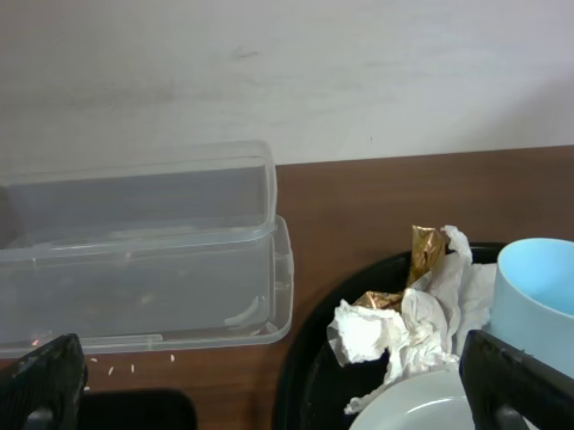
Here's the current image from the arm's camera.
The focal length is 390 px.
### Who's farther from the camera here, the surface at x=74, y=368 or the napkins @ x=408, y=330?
The farther one is the napkins @ x=408, y=330.

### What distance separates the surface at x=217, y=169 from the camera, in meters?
Somewhere near 0.432 meters.

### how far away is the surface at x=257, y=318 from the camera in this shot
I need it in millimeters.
322 millimeters.

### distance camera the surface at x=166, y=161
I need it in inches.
Estimated at 22.8 inches.

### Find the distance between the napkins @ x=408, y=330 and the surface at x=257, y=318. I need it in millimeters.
Roughly 120 millimeters.

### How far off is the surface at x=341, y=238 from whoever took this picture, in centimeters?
About 43.1 centimeters from the camera.

